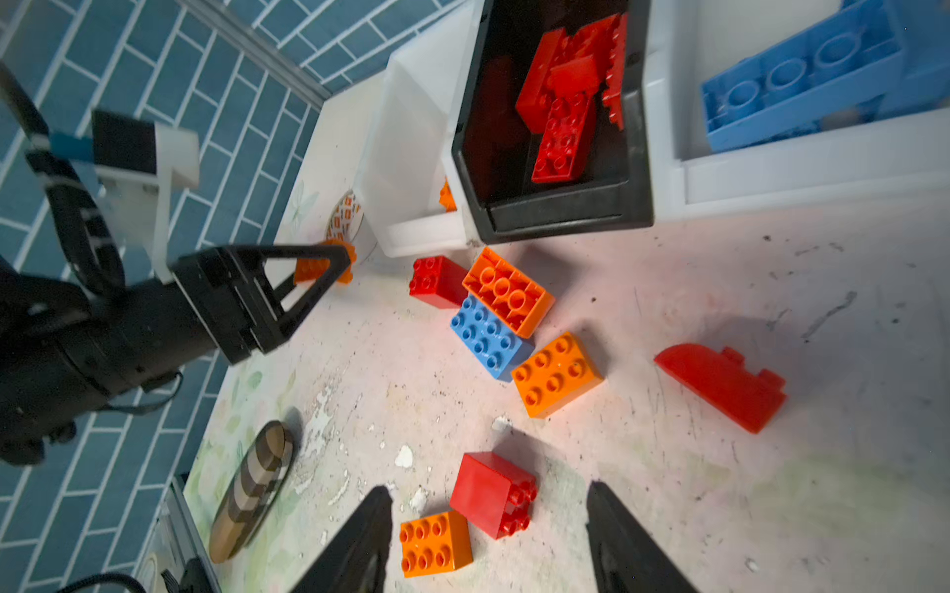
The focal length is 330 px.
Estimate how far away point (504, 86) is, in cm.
26.1
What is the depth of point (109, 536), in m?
0.537
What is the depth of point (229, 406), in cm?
53.5
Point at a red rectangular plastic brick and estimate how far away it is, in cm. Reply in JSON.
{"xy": [496, 490], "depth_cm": 19.7}
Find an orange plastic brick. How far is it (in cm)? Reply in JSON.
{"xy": [559, 375], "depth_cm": 20.6}
